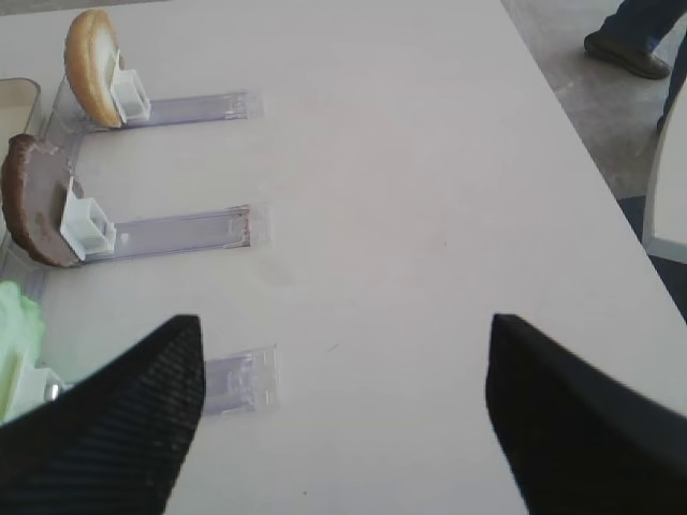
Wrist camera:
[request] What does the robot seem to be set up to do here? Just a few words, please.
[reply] Assembling a toy burger
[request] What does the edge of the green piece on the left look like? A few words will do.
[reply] Wavy and ruffled
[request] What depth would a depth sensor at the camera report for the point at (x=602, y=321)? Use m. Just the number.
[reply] 0.351
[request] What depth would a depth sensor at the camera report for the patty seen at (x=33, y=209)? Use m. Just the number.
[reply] 0.328
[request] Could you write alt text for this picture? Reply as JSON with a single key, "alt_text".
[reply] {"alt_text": "A white tabletop with toy burger pieces held upright by white blocks on clear plastic strips, seen between two dark, blurry gripper fingers."}
